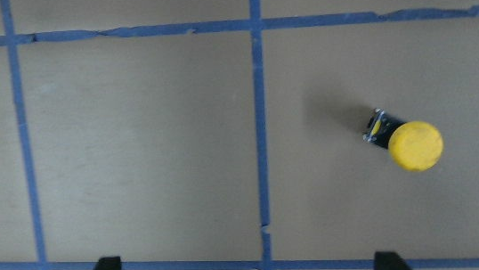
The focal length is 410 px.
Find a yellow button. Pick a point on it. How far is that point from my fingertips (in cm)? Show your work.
Where the fingertips would meet: pixel (245, 265), depth ≈ 16.0 cm
Yellow button: pixel (415, 143), depth ≈ 31.5 cm
Forward = object depth − fingertip depth = 31.5 − 16.0 = 15.5 cm
Right of the fingertips ≈ 14.1 cm
Down from the fingertips ≈ -3.7 cm
Straight-line distance = √(forward² + right² + down²) = √(15.5² + 14.1² + (-3.7)²) = 21.3 cm
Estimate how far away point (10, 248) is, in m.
0.451
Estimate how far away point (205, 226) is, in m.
0.425
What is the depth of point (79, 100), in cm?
41.1
